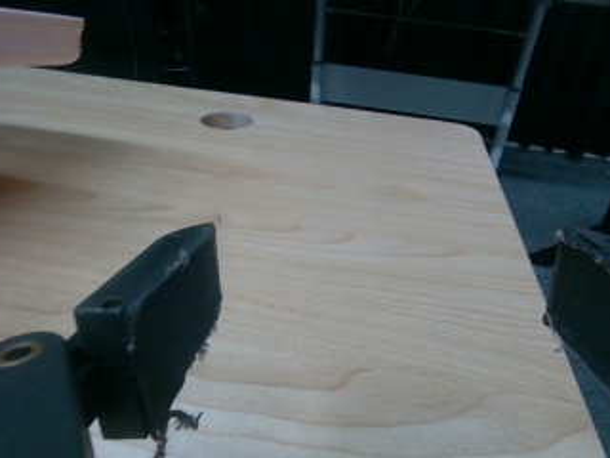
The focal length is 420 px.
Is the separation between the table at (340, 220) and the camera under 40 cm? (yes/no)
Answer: Yes.
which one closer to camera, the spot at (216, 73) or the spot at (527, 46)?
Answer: The spot at (527, 46) is nearer the lens.
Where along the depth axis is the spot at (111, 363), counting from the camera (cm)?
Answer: About 6.7 cm from the camera.
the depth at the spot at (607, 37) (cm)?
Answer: I'd estimate 144.3 cm.
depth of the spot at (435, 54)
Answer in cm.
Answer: 158.7 cm, roughly.
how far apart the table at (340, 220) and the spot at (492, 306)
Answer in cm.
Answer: About 10.6 cm.
